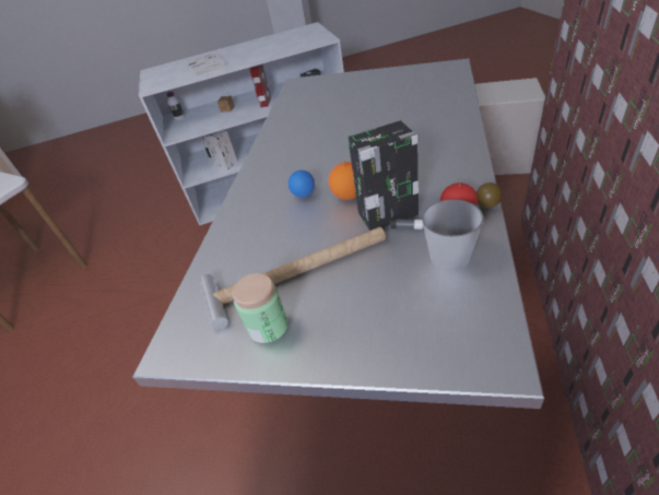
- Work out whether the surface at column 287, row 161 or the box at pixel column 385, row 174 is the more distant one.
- The surface at column 287, row 161, it's more distant.
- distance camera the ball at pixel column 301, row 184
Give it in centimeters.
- Around 88.3 centimeters.
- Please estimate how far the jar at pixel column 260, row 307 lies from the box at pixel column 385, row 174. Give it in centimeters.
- About 31.4 centimeters.
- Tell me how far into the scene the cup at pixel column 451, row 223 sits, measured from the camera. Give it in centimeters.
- Roughly 72.3 centimeters from the viewpoint.
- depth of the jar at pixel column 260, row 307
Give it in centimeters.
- 59.9 centimeters or so.
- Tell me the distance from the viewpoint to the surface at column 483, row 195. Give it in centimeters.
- Estimated at 77.5 centimeters.
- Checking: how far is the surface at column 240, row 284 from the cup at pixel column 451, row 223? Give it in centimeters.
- Close to 36.0 centimeters.
